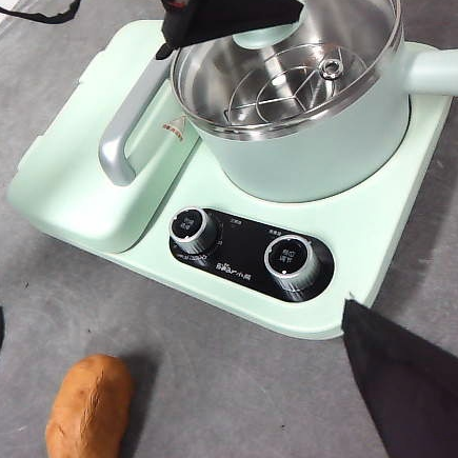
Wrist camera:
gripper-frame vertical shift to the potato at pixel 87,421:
7.9 inches down.
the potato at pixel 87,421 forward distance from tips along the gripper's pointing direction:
6.4 inches.
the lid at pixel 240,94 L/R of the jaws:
Right.
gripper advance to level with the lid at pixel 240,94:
10.3 inches.
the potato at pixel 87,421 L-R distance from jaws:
2.5 inches left.
